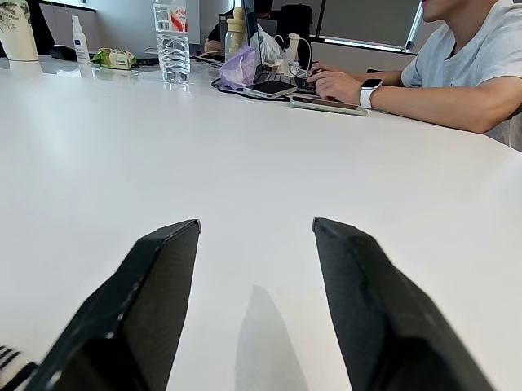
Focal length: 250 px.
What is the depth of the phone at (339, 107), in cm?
53.9
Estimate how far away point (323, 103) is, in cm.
54.6
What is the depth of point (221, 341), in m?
0.099
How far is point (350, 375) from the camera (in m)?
0.073
